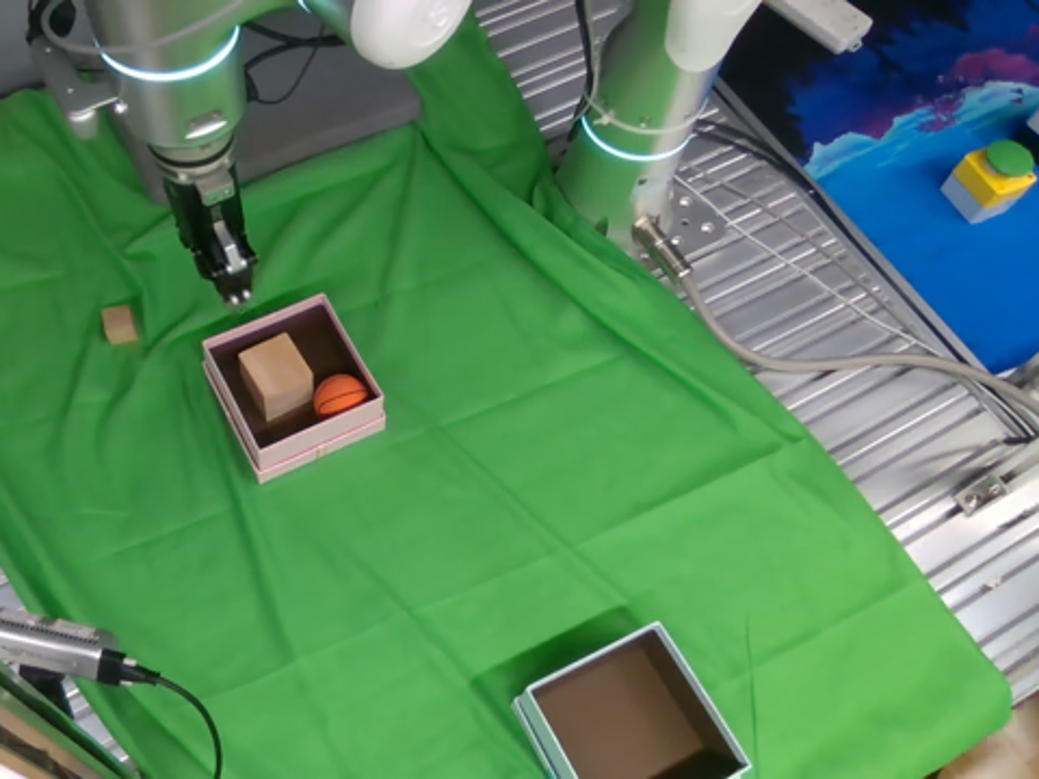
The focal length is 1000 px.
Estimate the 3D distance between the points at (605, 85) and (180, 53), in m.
0.52
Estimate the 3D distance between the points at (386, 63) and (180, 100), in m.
0.15
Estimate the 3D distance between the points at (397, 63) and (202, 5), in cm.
13.1
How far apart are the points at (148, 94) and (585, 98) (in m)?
0.55
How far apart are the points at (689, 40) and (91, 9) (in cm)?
55.3
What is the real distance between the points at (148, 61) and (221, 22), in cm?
5.6
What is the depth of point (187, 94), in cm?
70.1
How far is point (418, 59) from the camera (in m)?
0.66
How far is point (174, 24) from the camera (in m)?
0.64
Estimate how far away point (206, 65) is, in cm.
69.0
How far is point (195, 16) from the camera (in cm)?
64.7
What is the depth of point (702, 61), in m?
0.97
